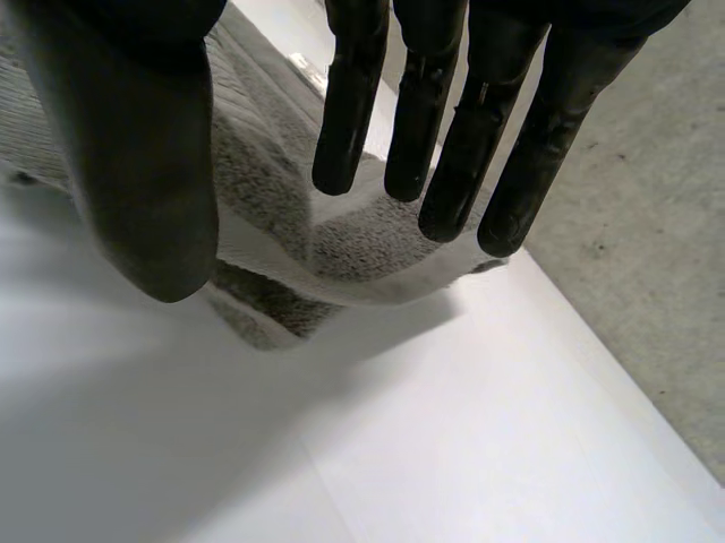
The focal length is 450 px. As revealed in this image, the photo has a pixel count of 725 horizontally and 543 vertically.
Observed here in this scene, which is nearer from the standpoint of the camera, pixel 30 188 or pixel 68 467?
pixel 68 467

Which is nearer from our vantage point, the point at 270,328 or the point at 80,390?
the point at 80,390

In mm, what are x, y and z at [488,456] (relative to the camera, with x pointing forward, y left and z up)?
(228, -67, -97)

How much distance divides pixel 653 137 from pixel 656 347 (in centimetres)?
26.0

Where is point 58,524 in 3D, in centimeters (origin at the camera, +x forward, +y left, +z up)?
(10.2, 6.9, -5.9)

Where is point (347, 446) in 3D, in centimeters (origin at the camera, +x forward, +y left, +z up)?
(17.0, 0.4, -6.8)

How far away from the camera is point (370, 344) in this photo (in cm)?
22.3

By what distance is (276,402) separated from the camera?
0.533ft

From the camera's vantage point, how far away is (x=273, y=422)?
15.6 centimetres

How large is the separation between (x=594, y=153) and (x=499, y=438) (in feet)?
1.554

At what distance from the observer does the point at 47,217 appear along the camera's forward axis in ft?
0.485

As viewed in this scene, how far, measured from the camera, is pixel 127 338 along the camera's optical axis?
0.460ft

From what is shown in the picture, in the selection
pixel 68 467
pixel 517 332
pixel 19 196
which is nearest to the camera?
pixel 68 467

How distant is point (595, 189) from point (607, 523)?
0.433m

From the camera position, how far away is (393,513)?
165mm

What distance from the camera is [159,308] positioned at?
15.4 centimetres

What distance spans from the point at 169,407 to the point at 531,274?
50.9cm

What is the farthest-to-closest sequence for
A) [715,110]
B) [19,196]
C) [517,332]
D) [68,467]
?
1. [715,110]
2. [517,332]
3. [19,196]
4. [68,467]

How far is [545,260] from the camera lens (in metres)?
0.620

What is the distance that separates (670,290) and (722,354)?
89 millimetres

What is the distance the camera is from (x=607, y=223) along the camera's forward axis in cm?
57.3

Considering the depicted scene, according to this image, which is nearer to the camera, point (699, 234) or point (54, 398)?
point (54, 398)

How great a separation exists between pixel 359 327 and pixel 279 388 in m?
0.068
